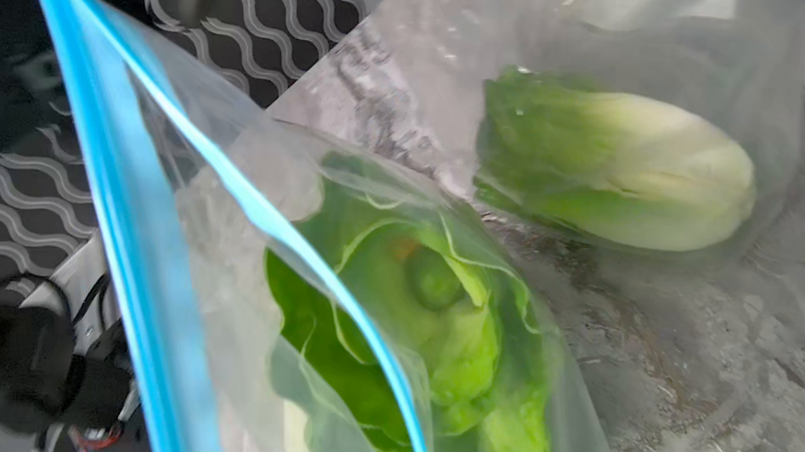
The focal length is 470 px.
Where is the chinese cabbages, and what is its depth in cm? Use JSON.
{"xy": [623, 167], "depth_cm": 29.3}
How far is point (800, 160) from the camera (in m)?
0.33
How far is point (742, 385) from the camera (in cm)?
28.6
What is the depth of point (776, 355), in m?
0.29
